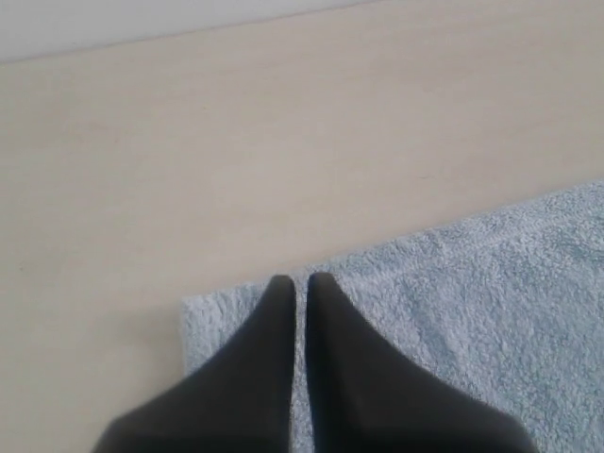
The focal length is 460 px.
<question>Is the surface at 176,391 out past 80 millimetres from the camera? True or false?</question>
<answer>false</answer>
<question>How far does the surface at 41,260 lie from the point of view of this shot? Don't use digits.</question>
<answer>two hundred eighty-five millimetres</answer>
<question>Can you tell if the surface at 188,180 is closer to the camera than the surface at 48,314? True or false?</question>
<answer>false</answer>
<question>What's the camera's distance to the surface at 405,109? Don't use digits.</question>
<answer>three hundred thirty-eight millimetres</answer>
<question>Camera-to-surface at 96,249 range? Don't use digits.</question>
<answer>two hundred eighty-seven millimetres</answer>
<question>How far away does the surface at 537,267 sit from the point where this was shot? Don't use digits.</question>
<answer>two hundred sixty-five millimetres</answer>
